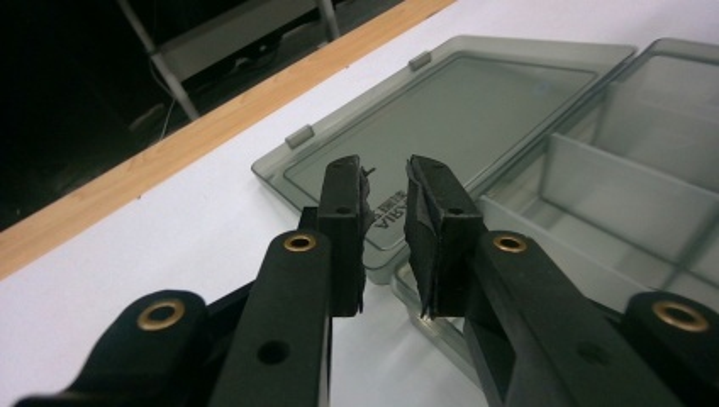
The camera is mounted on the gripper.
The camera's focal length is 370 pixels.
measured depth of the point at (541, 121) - 22.9 centimetres
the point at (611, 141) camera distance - 19.1 centimetres
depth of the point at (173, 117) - 165.4 centimetres
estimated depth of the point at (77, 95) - 121.4 centimetres
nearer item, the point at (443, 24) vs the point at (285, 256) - the point at (285, 256)
